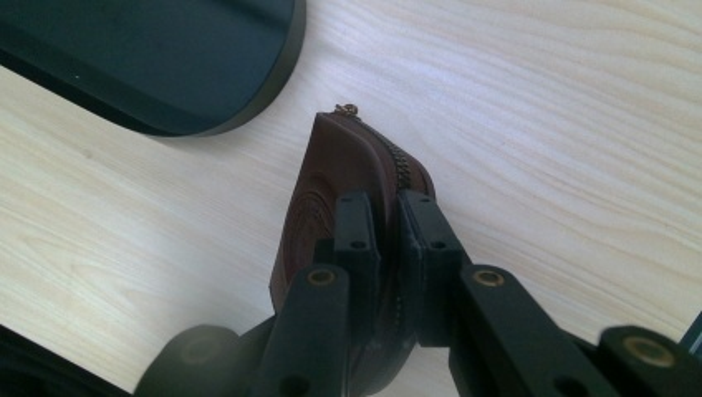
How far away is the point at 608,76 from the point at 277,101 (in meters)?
0.195

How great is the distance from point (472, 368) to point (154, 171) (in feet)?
0.776

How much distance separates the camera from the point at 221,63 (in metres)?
0.223

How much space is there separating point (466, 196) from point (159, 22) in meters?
0.219

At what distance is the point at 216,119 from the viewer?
0.748ft

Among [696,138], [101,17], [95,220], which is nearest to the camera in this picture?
[696,138]

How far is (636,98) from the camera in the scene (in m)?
0.205

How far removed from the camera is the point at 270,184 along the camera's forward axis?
0.233 metres

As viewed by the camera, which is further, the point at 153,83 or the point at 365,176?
the point at 153,83

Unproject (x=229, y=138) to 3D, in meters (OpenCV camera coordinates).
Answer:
(-0.078, -0.039, 0.232)

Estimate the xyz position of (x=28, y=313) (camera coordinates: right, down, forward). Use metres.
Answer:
(-0.237, 0.085, 0.264)

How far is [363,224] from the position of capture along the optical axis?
0.292ft

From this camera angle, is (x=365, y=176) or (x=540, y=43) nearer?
(x=365, y=176)

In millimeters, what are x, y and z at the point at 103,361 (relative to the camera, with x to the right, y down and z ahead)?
(-182, 121, 264)

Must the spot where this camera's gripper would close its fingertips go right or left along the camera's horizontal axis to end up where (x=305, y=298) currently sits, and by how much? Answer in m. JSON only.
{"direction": "left", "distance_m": 0.017}

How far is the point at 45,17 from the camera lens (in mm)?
231

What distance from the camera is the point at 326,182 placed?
0.481 feet

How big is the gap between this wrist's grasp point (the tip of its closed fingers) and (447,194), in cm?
12.3

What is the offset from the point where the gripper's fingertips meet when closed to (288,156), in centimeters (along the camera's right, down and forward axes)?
(-4.8, -3.3, 11.7)

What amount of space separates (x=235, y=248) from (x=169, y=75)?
0.119 meters

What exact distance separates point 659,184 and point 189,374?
0.262m

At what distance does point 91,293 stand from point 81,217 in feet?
0.183

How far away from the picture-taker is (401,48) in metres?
0.214

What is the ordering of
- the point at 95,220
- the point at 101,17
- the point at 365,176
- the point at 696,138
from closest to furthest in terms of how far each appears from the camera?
1. the point at 365,176
2. the point at 696,138
3. the point at 101,17
4. the point at 95,220

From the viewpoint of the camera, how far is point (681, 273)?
21.7 cm

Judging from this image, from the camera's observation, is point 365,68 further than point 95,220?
No

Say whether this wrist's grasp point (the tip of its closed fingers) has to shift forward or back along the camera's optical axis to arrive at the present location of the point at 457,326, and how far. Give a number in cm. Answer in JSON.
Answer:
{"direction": "back", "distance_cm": 3.9}
